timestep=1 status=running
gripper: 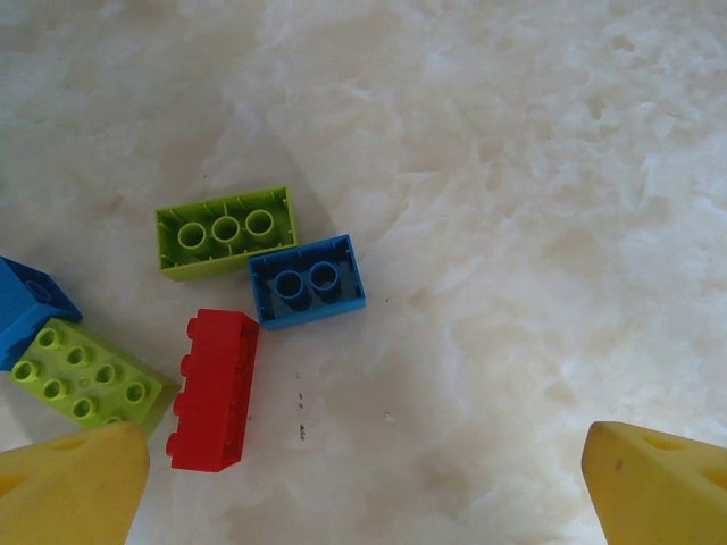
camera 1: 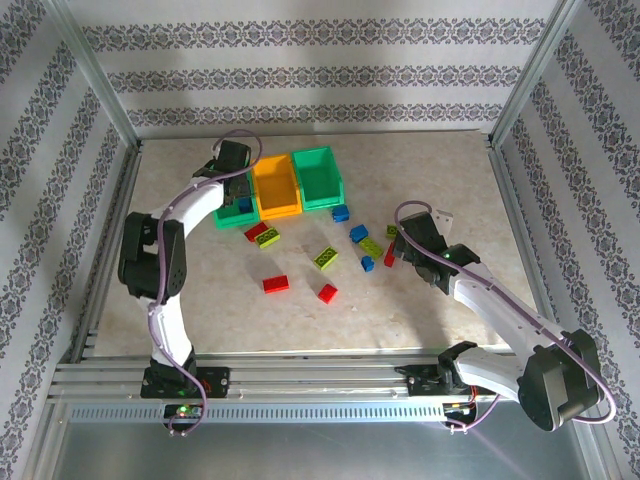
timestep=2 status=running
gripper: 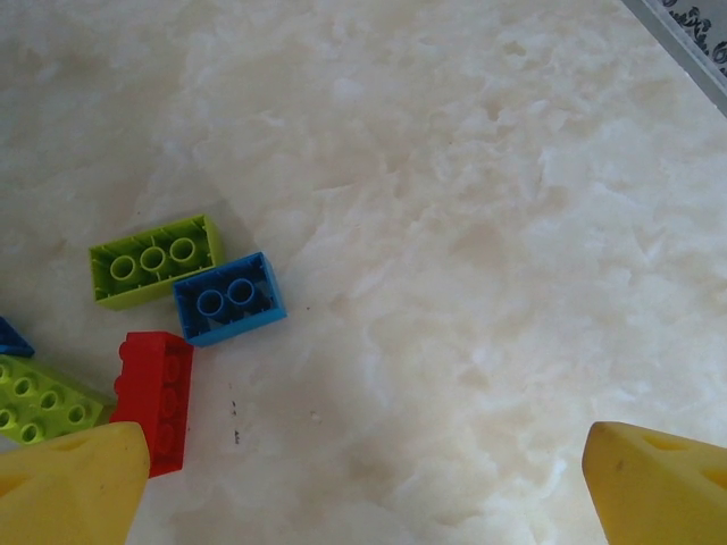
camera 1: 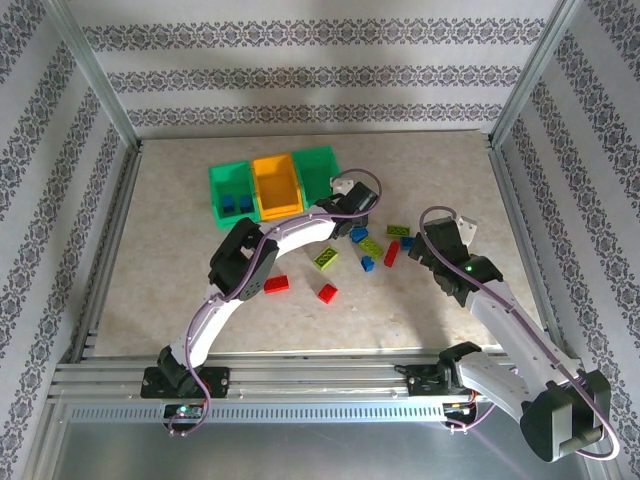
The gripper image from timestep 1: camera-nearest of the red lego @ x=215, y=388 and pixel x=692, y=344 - the red lego @ x=215, y=388
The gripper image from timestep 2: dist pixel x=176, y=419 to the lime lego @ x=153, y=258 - 8 centimeters
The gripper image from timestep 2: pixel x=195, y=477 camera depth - 22 centimeters
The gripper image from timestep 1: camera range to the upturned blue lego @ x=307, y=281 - 21 centimeters
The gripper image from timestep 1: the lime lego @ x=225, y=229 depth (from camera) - 21 centimeters
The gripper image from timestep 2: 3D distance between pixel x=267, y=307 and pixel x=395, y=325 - 7 centimeters
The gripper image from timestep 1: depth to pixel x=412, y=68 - 26 centimeters
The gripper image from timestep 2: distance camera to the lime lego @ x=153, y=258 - 23 centimeters
